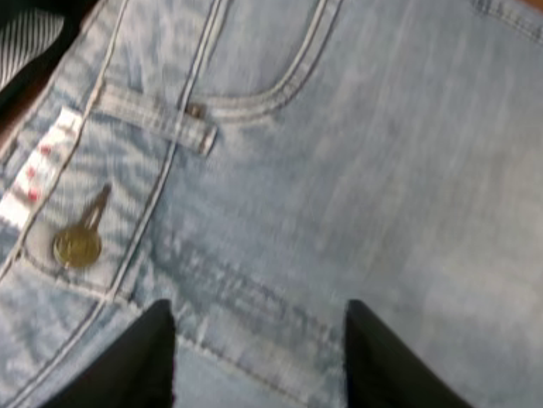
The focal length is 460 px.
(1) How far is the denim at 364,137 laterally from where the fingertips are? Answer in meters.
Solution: Right 0.050 m.
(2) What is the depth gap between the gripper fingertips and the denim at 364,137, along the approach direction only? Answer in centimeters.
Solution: Roughly 13.7 cm.
